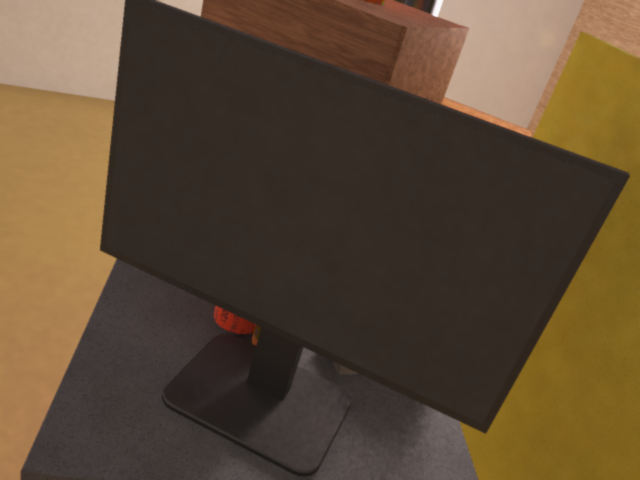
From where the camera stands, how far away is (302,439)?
756 mm

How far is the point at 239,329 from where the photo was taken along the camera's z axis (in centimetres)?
90.3

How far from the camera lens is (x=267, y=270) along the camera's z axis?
0.72 m

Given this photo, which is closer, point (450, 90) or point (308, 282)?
point (308, 282)

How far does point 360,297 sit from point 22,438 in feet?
4.27

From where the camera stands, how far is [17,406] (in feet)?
5.47

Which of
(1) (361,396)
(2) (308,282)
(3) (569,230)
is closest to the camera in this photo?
(3) (569,230)

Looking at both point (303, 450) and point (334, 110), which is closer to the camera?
point (334, 110)

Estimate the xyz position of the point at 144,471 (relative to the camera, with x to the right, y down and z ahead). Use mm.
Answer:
(-194, 256, 671)

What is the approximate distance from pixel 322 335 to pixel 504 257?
0.779 feet

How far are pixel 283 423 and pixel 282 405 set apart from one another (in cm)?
3.1

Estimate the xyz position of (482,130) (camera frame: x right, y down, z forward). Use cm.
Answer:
(15.3, -10.3, 57.0)

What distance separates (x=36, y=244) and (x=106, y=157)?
89.0 centimetres

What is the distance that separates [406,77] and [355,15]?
113mm

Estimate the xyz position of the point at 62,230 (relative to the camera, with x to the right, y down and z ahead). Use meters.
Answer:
(-1.035, -0.038, 2.438)

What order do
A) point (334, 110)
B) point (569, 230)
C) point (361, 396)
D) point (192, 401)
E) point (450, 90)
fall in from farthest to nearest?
point (450, 90) → point (361, 396) → point (192, 401) → point (334, 110) → point (569, 230)

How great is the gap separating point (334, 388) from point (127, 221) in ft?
1.19

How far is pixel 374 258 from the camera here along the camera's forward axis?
0.66 metres

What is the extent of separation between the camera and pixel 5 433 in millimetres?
1586

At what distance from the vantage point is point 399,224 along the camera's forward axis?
0.64 meters

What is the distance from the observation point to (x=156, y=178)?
72.7 centimetres

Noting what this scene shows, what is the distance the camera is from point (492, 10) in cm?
419.0
